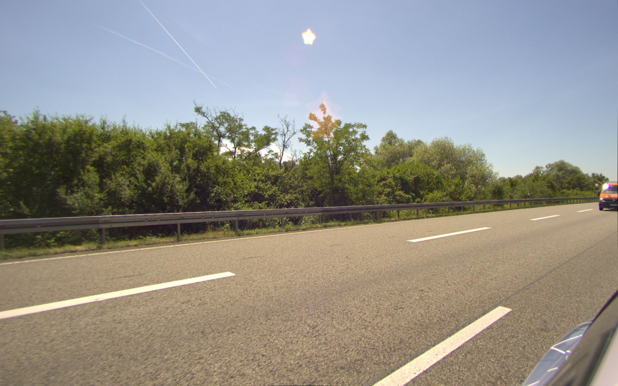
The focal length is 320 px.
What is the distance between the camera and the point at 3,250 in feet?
28.0

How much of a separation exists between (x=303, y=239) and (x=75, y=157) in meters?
8.30

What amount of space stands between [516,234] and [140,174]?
13240 mm

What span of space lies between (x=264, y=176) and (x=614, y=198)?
2872 centimetres

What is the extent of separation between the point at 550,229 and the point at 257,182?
1260 centimetres

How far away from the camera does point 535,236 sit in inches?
402

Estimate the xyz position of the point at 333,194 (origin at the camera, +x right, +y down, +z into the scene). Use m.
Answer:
(1.56, 0.24, 17.33)

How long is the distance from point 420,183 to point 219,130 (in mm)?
16391

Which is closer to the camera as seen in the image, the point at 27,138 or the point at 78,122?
the point at 27,138

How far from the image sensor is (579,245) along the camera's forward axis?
864 cm

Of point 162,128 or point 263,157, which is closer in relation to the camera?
point 162,128

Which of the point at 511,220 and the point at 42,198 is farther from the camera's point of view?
the point at 511,220

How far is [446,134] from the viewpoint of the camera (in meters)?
42.3

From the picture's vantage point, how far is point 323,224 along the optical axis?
523 inches

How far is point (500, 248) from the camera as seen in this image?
26.4ft

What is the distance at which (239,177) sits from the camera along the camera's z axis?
1671cm

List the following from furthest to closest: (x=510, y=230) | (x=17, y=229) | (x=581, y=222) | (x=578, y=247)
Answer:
(x=581, y=222), (x=510, y=230), (x=578, y=247), (x=17, y=229)

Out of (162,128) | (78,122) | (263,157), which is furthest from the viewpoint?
(263,157)

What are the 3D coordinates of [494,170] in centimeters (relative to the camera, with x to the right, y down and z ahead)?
(2366, -234, 3990)

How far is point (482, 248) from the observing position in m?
8.16

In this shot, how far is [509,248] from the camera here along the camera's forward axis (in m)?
8.21

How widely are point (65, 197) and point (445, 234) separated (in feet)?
40.0

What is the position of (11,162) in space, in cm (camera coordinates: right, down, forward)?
(-903, -79, 983)
